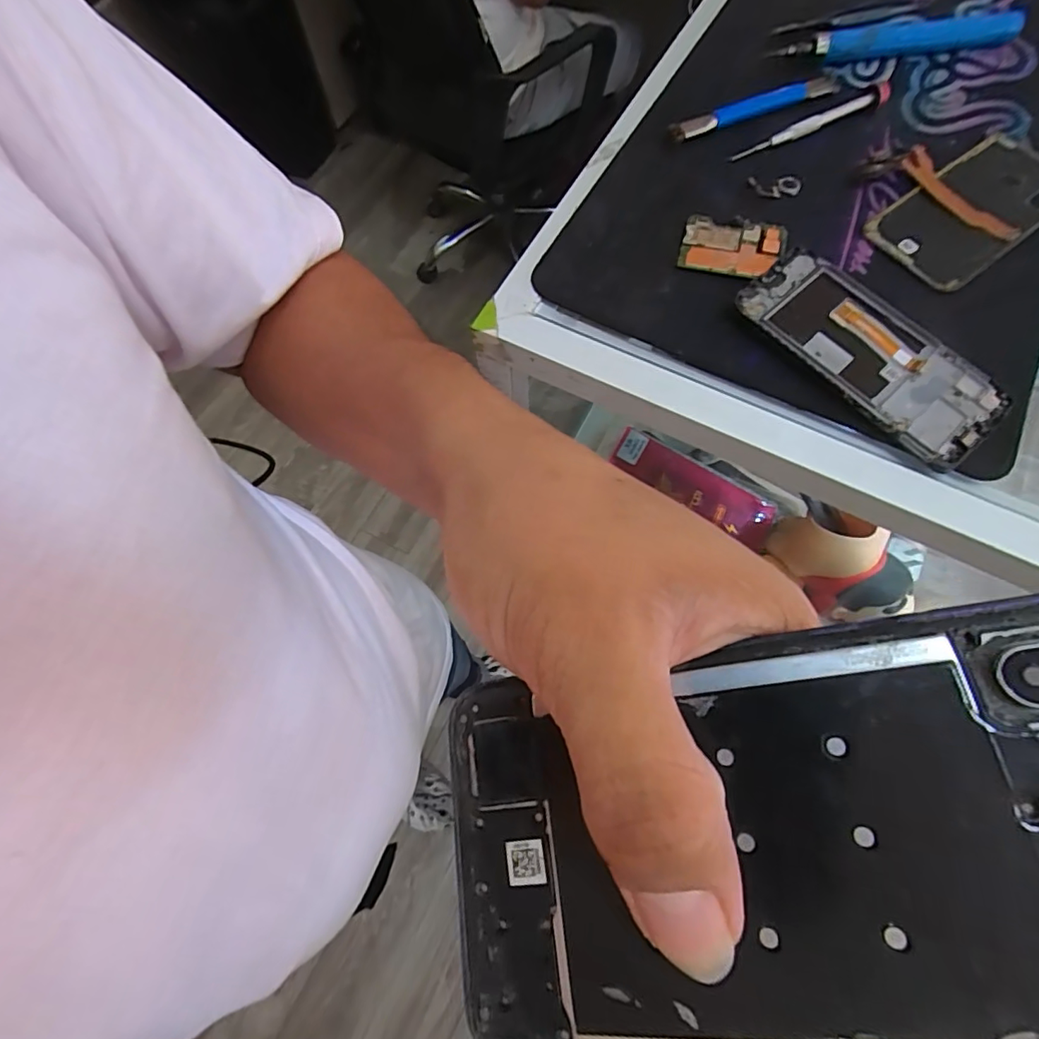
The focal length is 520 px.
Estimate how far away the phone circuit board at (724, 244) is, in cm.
34.4
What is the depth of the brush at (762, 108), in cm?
38.6
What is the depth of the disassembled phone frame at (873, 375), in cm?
31.0
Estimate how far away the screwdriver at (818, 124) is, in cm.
38.0
